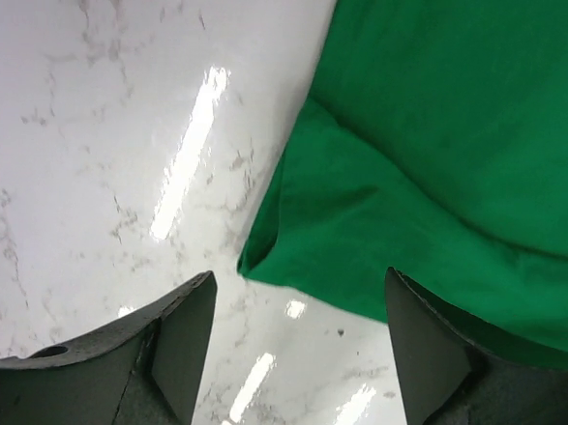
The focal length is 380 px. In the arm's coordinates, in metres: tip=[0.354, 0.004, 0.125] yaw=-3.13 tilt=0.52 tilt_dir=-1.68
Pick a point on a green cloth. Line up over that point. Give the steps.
Green cloth: at (444, 159)
Going straight down, the gripper lands at: (289, 209)
Gap right in the picture ≈ 0.104 m
Gap up in the picture ≈ 0.027 m
Picture right, in the arm's axes = (cos(yaw), sin(yaw)) = (cos(-3.13), sin(-3.13)) = (-1.000, -0.012)
Picture up, in the arm's axes = (-sin(yaw), cos(yaw)) = (0.012, -1.000)
Move = gap right × picture right + gap up × picture up = 0.104 × (-1.000, -0.012) + 0.027 × (0.012, -1.000) = (-0.104, -0.028) m
New position = tip + move = (0.354, 0.004) + (-0.104, -0.028) = (0.250, -0.024) m
Length of the move = √((-0.104)² + (-0.028)²) = 0.108 m
Lined up before moving (within 0.02 m)? 0.108 ≥ 0.02, so no
